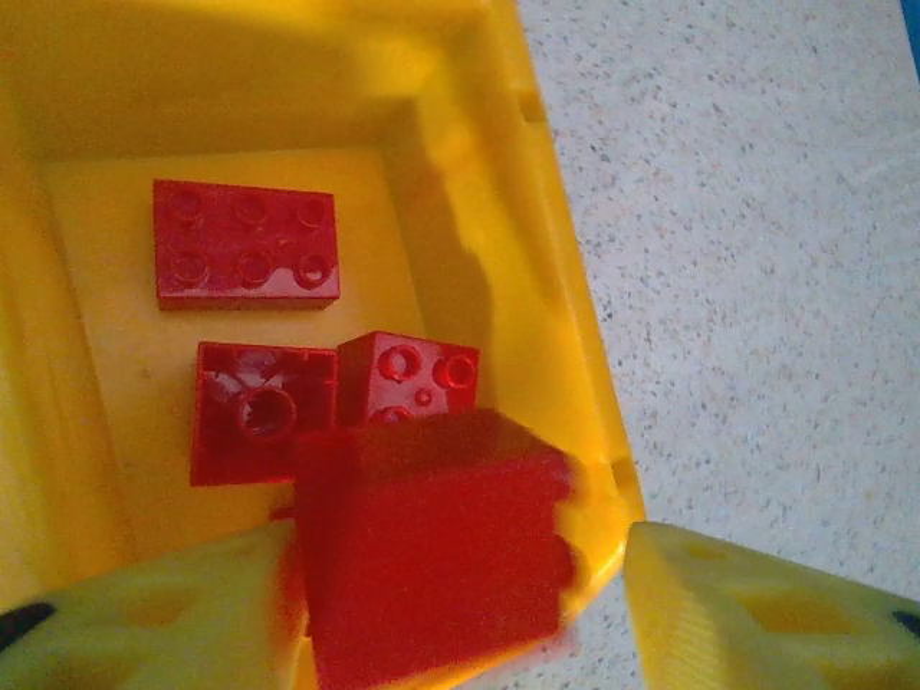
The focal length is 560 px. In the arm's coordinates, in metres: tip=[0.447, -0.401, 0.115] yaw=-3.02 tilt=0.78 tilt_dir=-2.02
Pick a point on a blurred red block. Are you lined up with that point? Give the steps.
Blurred red block: pixel (431, 562)
Where the gripper would land if it went straight down: (467, 549)
Offset right in the picture ~ -0.012 m
Offset up in the picture ~ 0.001 m
Picture right, in the arm's axes = (cos(yaw), sin(yaw)) = (cos(-3.02), sin(-3.02)) = (-0.993, -0.121)
Picture up, in the arm's axes = (-sin(yaw), cos(yaw)) = (0.121, -0.993)
Move = offset right * picture right + offset up * picture up = -0.012 * (-0.993, -0.121) + 0.001 * (0.121, -0.993) = (0.012, 0.000) m
Target = tip + move = (0.447, -0.401) + (0.012, 0.000) = (0.459, -0.401) m
Distance to move = sqrt(0.012**2 + 0.000**2) = 0.012 m
Lined up (within 0.02 m)? 0.012 < 0.02, so yes
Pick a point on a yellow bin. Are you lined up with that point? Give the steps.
Yellow bin: pixel (552, 309)
Where the gripper would land if it went straight down: (467, 549)
Offset right in the picture ~ 0.032 m
Offset up in the picture ~ 0.048 m
Picture right, in the arm's axes = (cos(yaw), sin(yaw)) = (cos(-3.02), sin(-3.02)) = (-0.993, -0.121)
Picture up, in the arm's axes = (-sin(yaw), cos(yaw)) = (0.121, -0.993)
Move = offset right * picture right + offset up * picture up = 0.032 * (-0.993, -0.121) + 0.048 * (0.121, -0.993) = (-0.026, -0.052) m
Target = tip + move = (0.447, -0.401) + (-0.026, -0.052) = (0.421, -0.453) m
Distance to move = sqrt((-0.026)**2 + (-0.052)**2) = 0.058 m
Lined up (within 0.02 m)? 0.058 >= 0.02, so no
